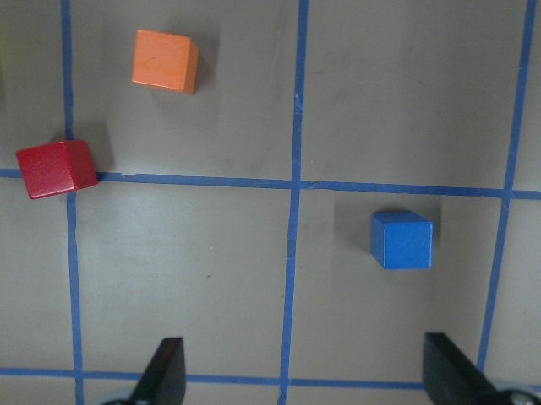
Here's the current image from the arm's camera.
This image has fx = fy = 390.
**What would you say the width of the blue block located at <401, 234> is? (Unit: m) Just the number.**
0.061

